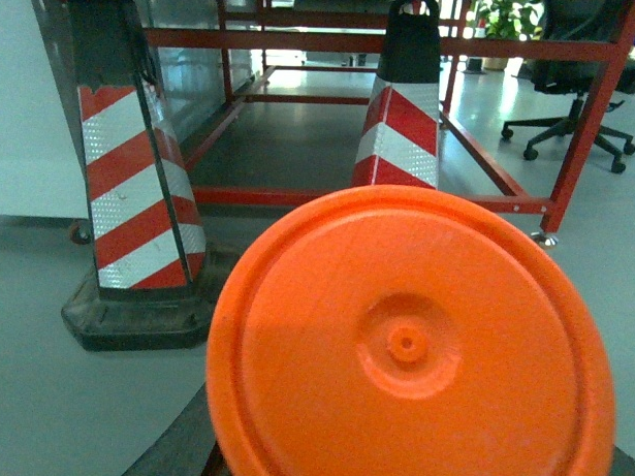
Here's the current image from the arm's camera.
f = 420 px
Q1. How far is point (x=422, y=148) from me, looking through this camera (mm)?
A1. 823mm from the camera.

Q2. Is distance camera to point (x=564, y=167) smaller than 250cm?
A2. yep

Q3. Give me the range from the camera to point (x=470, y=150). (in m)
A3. It's roughly 1.705m from the lens.

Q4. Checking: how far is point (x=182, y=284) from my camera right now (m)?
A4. About 0.884m from the camera.

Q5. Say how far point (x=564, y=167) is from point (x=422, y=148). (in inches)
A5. Best guess: 24.0in.

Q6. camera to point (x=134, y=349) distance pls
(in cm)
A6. 86.1cm.

